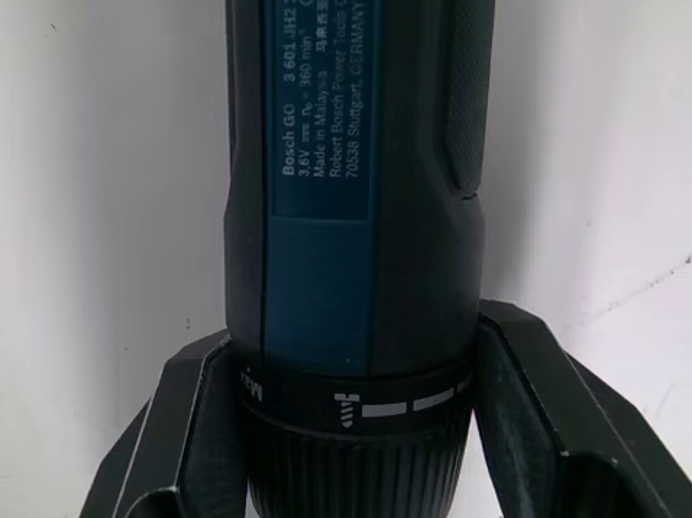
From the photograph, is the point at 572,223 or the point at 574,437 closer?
the point at 574,437

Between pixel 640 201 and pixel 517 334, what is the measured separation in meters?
0.041

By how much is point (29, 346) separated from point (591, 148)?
11.9 centimetres

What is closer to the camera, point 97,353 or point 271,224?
point 271,224

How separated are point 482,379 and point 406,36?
5.0 cm

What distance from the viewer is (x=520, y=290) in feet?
0.355

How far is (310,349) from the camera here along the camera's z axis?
0.238 ft

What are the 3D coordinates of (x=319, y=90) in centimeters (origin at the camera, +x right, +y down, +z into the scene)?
(-0.3, -1.9, 6.5)

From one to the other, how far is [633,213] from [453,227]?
48 millimetres

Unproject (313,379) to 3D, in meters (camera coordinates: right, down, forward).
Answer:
(-0.004, 0.016, 0.073)

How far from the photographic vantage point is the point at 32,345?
0.119 meters

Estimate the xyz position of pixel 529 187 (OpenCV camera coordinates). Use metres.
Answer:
(0.032, -0.013, 0.103)

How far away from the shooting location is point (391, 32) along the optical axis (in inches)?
2.50

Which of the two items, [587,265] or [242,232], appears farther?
[587,265]

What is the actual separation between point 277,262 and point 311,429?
0.91 inches

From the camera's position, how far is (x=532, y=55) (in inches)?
3.81

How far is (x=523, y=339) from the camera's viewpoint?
0.078 metres

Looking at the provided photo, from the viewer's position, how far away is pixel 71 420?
4.83 inches

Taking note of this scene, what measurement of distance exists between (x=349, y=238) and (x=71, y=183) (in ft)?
0.225

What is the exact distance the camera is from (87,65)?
102mm

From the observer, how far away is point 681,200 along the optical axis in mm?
102
